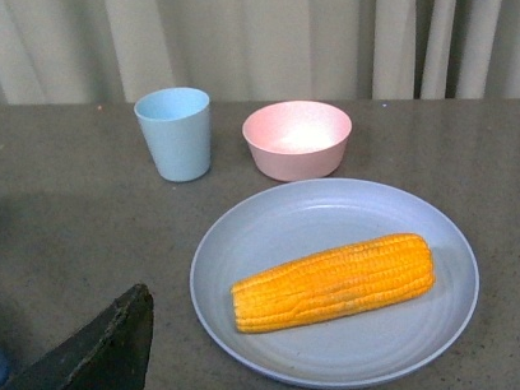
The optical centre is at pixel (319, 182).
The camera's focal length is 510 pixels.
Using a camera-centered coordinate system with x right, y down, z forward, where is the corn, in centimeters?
(4.4, 6.6, 37.1)
